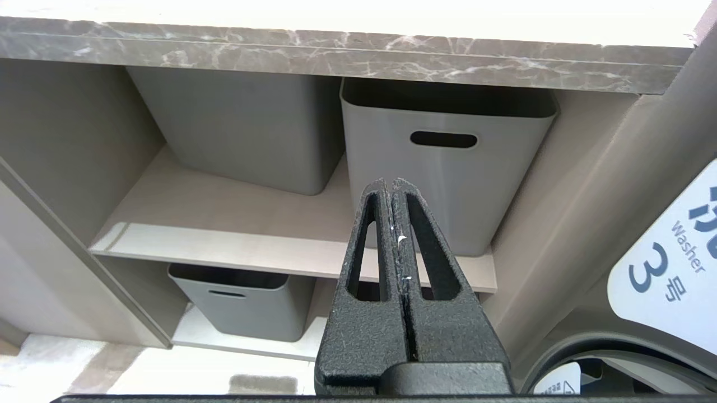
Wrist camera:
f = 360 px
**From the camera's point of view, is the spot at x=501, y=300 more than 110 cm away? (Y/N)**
N

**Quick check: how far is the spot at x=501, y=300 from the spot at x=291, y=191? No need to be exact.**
Looks like 44 cm.

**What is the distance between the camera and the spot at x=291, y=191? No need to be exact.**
Around 75 cm.

